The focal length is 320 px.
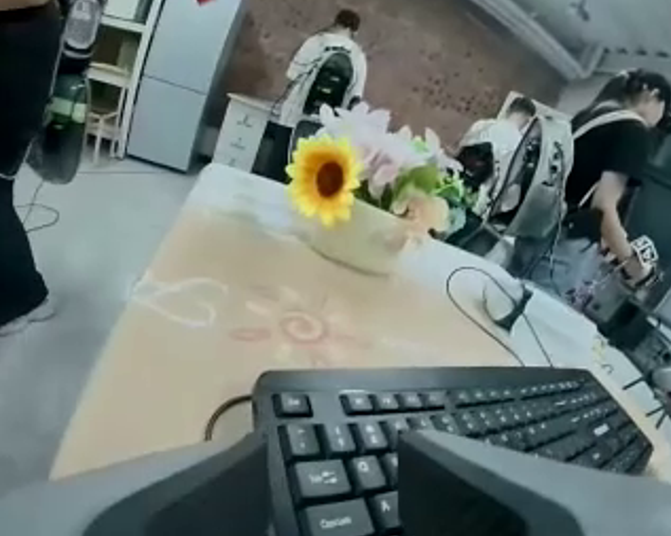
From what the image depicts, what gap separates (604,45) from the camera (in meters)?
2.38

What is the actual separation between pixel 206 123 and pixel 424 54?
86.88 inches

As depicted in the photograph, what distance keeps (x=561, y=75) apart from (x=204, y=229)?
4.49 metres

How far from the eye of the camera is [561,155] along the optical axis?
2.813ft

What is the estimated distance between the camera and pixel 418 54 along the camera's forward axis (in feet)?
9.14

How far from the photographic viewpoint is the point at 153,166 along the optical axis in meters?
2.42

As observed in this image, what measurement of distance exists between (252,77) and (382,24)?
4.317 feet

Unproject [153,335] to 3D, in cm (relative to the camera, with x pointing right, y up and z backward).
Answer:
(-12.3, -4.5, -19.7)

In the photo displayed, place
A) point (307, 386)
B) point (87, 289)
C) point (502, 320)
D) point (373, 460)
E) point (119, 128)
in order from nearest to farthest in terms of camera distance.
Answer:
point (373, 460)
point (307, 386)
point (502, 320)
point (87, 289)
point (119, 128)

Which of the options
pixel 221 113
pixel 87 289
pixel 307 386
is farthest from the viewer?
pixel 221 113

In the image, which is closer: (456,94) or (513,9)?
(513,9)

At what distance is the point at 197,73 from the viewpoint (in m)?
2.11

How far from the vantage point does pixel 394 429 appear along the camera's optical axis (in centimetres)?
17.3

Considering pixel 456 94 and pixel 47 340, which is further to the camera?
pixel 456 94

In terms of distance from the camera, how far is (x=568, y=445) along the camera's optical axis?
0.21 metres

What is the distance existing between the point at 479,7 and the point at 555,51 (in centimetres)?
91.7

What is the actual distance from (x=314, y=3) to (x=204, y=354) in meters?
3.33

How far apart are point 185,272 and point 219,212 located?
0.439 ft

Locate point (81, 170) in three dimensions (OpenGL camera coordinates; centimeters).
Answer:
(-178.5, 69.7, -187.3)

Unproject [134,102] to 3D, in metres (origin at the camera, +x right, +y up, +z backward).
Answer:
(-1.569, 1.301, -2.123)

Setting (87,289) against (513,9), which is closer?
(87,289)

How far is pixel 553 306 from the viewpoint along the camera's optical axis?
39.8 centimetres

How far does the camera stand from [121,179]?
6.680 feet
